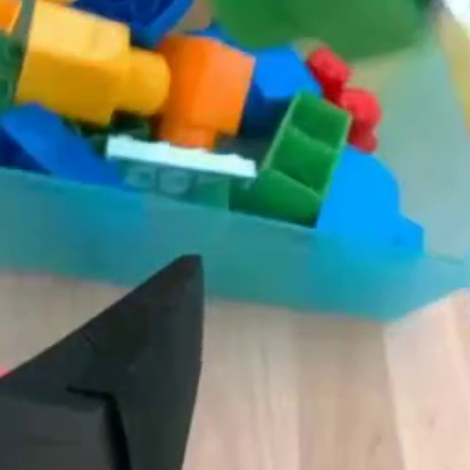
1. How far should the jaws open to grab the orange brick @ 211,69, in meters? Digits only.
0.033
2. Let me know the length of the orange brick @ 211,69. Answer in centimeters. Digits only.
4.8
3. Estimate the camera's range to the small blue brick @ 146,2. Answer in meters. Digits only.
0.260
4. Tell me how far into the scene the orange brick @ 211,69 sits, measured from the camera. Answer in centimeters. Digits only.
25.8
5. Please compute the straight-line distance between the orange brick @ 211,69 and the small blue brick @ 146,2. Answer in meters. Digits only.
0.041
